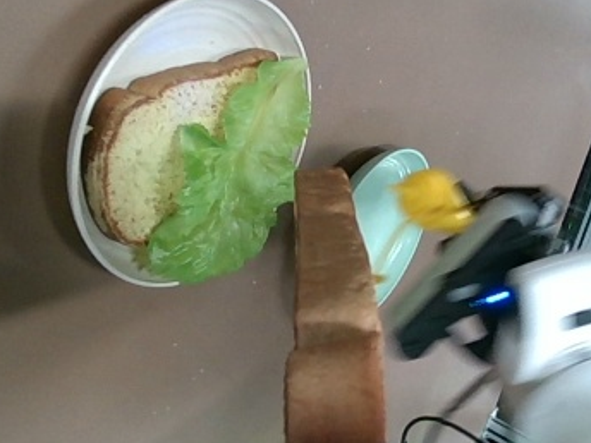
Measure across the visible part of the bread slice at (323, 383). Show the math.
Actual span ≈ 1.8 cm
Endpoints: (286, 383), (382, 383)
Span in the image = 382 - 286 = 96 px
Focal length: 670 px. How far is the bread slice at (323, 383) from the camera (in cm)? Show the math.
Depth = focal length * actual span / span in the image = 670 * 1.8 / 96 = 12.6 cm
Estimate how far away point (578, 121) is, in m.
1.383
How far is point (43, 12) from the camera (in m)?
0.334
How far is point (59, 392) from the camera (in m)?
0.438
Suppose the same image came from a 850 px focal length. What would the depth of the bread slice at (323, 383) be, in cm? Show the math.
Depth = focal length * actual span / span in the image = 850 * 1.8 / 96 = 15.9 cm
